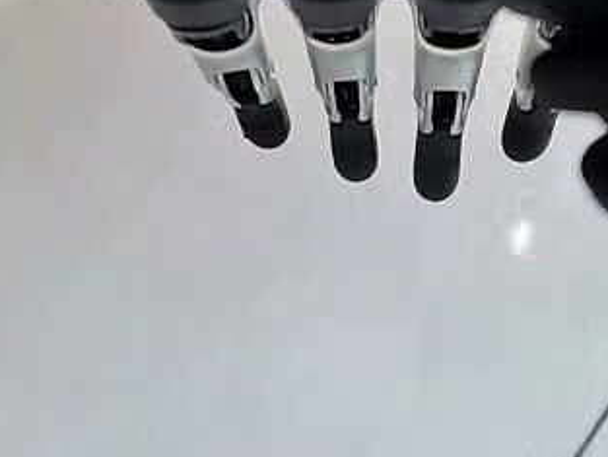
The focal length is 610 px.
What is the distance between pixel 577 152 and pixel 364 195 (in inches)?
10.93

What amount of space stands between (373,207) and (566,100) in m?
0.651

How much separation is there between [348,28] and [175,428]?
1.897 ft

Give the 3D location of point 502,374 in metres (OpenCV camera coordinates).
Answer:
(0.204, 0.151, 0.594)

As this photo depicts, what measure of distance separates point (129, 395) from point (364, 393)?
0.238 meters

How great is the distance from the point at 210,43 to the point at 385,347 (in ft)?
1.787

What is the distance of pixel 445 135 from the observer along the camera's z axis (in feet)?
0.688

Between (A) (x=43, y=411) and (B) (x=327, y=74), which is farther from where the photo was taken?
(A) (x=43, y=411)

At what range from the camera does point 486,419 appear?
1.883 feet

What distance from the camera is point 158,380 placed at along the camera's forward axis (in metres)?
0.651

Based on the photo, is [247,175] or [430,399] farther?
[247,175]

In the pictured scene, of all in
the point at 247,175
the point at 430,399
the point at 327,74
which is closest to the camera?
the point at 327,74

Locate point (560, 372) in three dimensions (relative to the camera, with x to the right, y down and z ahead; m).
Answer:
(0.264, 0.149, 0.585)

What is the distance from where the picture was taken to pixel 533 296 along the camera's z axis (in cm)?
63.2

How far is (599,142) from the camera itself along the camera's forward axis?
3.06 inches

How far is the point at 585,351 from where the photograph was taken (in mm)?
592

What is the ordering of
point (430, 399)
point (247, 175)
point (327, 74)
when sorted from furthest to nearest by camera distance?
1. point (247, 175)
2. point (430, 399)
3. point (327, 74)

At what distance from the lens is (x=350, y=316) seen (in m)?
0.652

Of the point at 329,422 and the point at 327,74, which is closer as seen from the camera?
the point at 327,74

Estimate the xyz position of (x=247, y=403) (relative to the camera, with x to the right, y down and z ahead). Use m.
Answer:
(-0.054, 0.177, 0.621)

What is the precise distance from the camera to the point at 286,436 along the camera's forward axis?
1.965 ft

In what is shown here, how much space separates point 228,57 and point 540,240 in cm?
61.3

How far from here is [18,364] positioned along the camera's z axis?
0.681 metres
